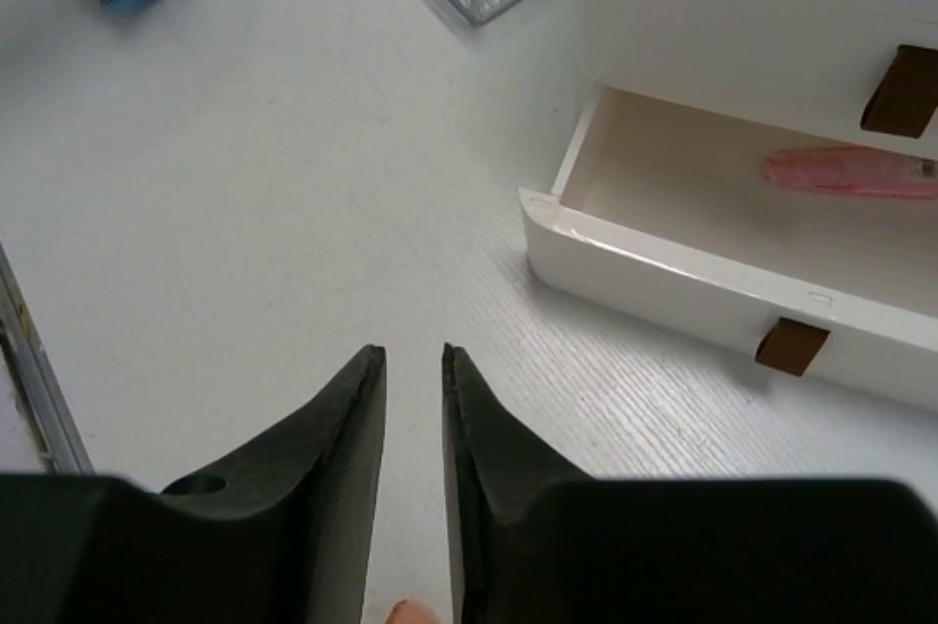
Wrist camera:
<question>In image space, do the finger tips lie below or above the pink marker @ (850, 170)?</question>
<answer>below</answer>
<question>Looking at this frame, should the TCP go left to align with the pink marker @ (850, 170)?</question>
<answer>no</answer>
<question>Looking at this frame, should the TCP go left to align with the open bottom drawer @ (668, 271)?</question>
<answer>no</answer>
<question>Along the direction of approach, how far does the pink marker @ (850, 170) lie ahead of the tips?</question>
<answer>about 0.186 m</answer>
